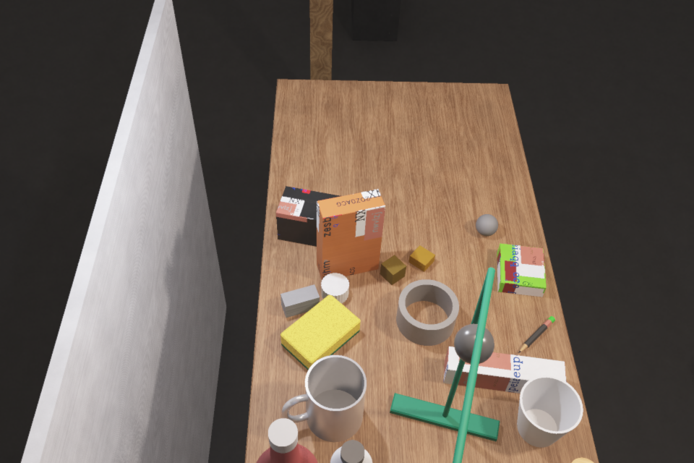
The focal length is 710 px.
Input: Find the depth of pixel x=651, y=258. Answer in feet.
Output: Around 8.0 feet.
Input: how far is it pixel x=444, y=189 to pixel x=305, y=305
Answer in feet.
Output: Around 1.3 feet.
Input: From pixel x=675, y=78, how far is the ball at x=486, y=225? Answer in feet.
Output: Around 7.4 feet.
Input: Is pixel x=343, y=332 out past 8 feet from the camera?
Output: No.
